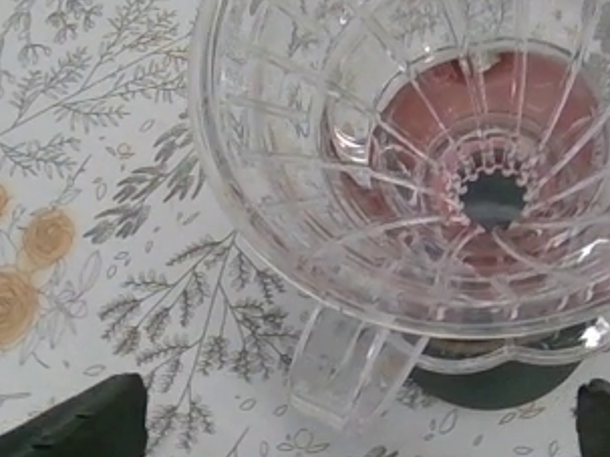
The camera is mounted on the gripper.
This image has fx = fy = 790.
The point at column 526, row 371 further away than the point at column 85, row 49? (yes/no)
no
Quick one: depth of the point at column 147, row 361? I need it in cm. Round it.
36 cm
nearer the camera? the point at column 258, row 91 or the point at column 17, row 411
the point at column 258, row 91
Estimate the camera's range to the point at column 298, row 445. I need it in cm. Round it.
33 cm
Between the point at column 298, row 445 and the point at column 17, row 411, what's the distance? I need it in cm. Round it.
14 cm
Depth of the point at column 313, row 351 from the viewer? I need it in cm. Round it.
34 cm
